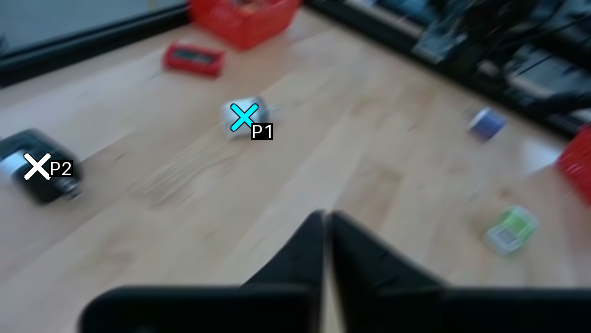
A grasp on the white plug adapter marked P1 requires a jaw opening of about 32 mm.
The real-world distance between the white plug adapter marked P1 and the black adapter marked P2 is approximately 154 mm.
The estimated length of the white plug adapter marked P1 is 45 mm.
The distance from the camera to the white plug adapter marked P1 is 278 mm.
